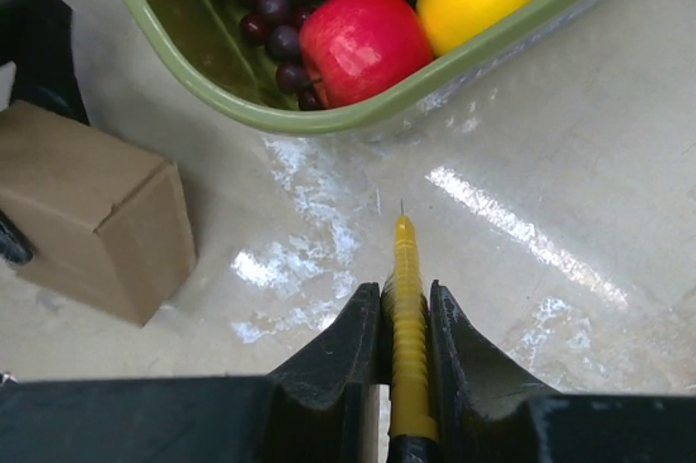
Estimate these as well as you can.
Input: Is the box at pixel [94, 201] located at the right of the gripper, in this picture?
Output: no
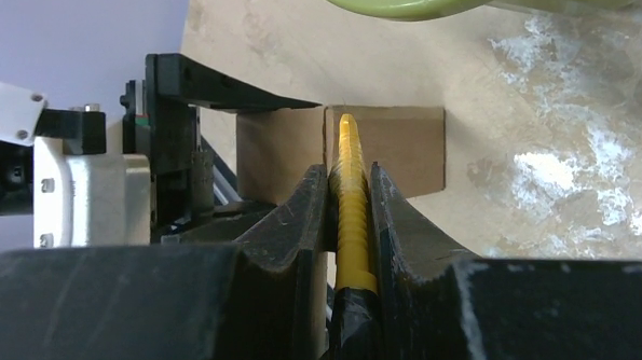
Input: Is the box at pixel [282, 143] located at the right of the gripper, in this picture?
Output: no
